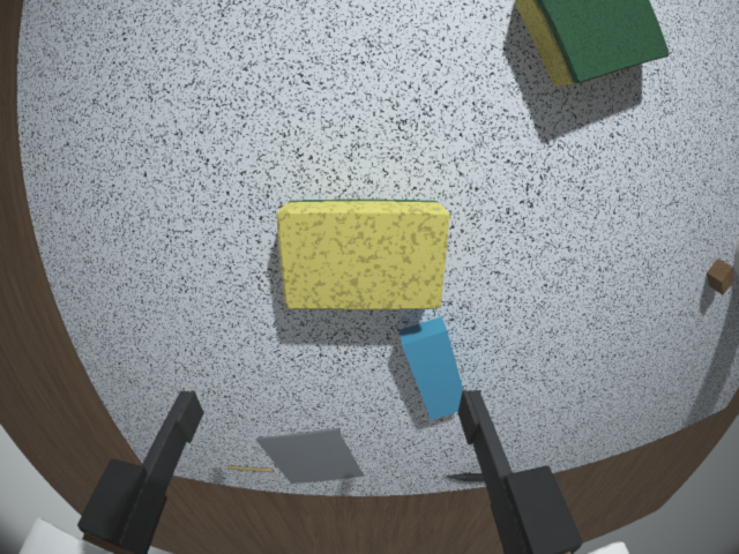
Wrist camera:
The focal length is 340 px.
- What's the distance between the sponge at x=363, y=253 and the block at x=433, y=366 (inches)?
- Approximately 4.2 inches.
- How far away from the viewer does the tile at x=312, y=456 sit (inches)?
- Approximately 12.3 inches.
- Let me know whether the block at x=433, y=366 is farther from the camera than 7 inches. Yes or no?
- Yes.
- Report the depth value at the sponge at x=363, y=253. (Unit: inches)
- Approximately 7.6 inches.
- Give the depth of the spot at pixel x=641, y=329 relative to the camera. (Unit: inches)
- Approximately 10.2 inches.
- Out of the spot at pixel x=589, y=353 and the spot at pixel x=532, y=65, which is closer in?
- The spot at pixel x=532, y=65.
- Please identify which of the spot at pixel x=530, y=218 and the spot at pixel x=345, y=428 is nearest the camera.
- The spot at pixel x=530, y=218.
- please estimate depth for the spot at pixel x=340, y=9
(Unit: inches)
- Approximately 6.2 inches.
